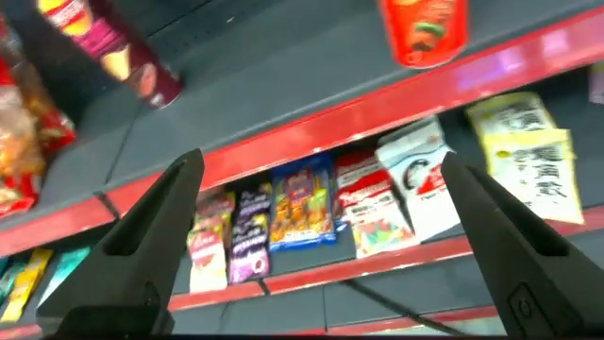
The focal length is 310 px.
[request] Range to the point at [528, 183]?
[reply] Around 553mm
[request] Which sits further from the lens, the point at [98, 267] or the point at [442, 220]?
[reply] The point at [442, 220]
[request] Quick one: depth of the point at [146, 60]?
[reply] Around 430mm
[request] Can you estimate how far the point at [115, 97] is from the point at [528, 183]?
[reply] Around 804mm
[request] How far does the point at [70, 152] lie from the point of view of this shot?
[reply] Around 556mm
